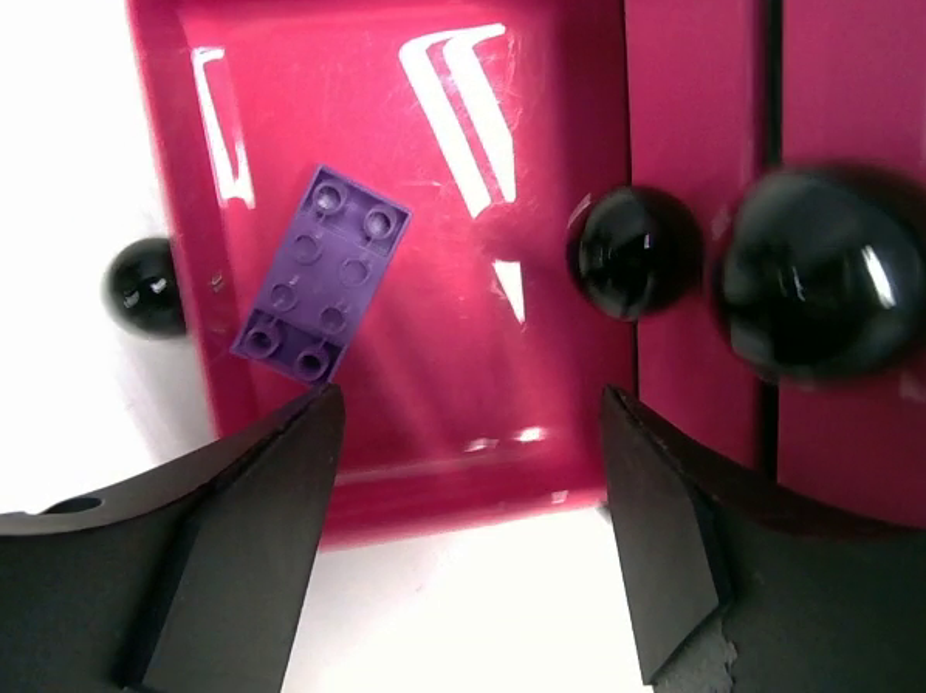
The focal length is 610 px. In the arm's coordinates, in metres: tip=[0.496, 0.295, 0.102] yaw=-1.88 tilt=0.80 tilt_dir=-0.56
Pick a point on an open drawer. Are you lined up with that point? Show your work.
Open drawer: pixel (466, 484)
Where the gripper would land if it went straight down: (430, 353)
Error right in the picture ≈ 0.011 m
Error up in the picture ≈ -0.045 m
Picture right, in the arm's axes = (cos(yaw), sin(yaw)) = (cos(-1.88), sin(-1.88)) = (-0.304, -0.953)
Picture up, in the arm's axes = (-sin(yaw), cos(yaw)) = (0.953, -0.304)
Move = error right · picture right + error up · picture up = 0.011 · (-0.304, -0.953) + (-0.045) · (0.953, -0.304) = (-0.046, 0.003) m
New position = tip + move = (0.496, 0.295) + (-0.046, 0.003) = (0.450, 0.298) m
Length of the move = √((-0.046)² + 0.003²) = 0.046 m
Lined up (within 0.02 m)? 0.046 ≥ 0.02, so no
